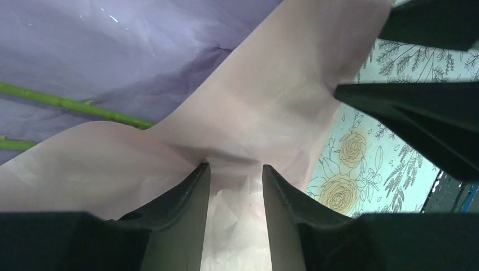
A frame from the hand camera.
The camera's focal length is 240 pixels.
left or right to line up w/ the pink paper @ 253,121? right
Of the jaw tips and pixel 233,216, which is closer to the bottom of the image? pixel 233,216
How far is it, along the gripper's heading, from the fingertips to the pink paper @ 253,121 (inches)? roughly 1.0 in
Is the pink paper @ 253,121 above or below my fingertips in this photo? above
